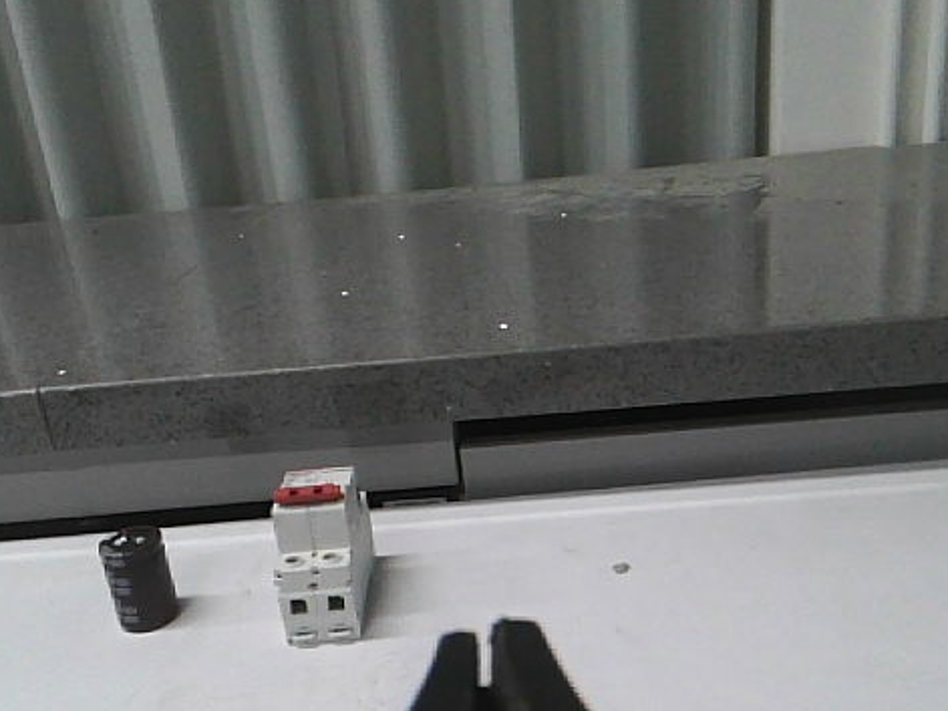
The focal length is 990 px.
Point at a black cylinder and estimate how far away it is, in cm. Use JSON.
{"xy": [135, 564], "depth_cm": 48.6}
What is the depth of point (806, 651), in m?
0.436
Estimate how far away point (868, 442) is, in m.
0.589
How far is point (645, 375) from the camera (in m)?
0.555
